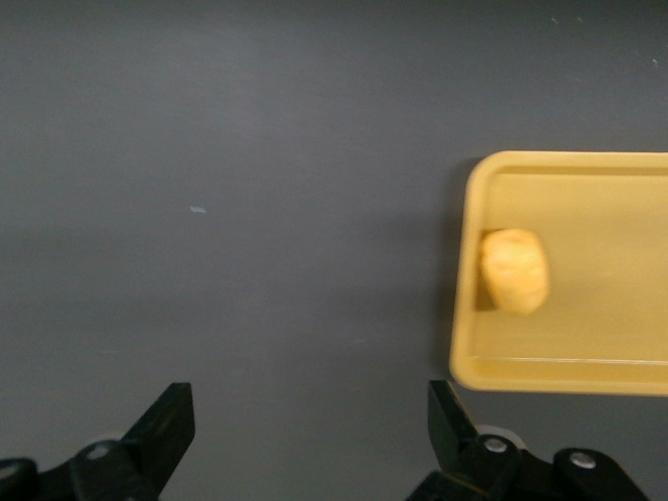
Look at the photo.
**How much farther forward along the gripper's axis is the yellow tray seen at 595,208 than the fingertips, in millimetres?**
Along the tool axis, the yellow tray seen at 595,208 sits beyond the tool tip by 261 mm.

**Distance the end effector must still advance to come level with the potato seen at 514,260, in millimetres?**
Depth-wise, along the approach, the potato seen at 514,260 lies in front of the fingers by 219 mm.

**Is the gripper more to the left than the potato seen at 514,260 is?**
Yes

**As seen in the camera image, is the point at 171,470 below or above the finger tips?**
The point at 171,470 appears below the finger tips in the camera image.

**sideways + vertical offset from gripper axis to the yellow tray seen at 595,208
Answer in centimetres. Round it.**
The alignment correction needed for the yellow tray seen at 595,208 in the gripper's frame is 28 cm right and 9 cm up.

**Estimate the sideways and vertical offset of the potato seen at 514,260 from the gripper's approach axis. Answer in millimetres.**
To center the potato seen at 514,260 on the tool axis, the gripper moves 176 mm right and 38 mm up.

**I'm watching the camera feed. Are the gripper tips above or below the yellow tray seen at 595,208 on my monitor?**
In the image, the gripper tips are below the yellow tray seen at 595,208.

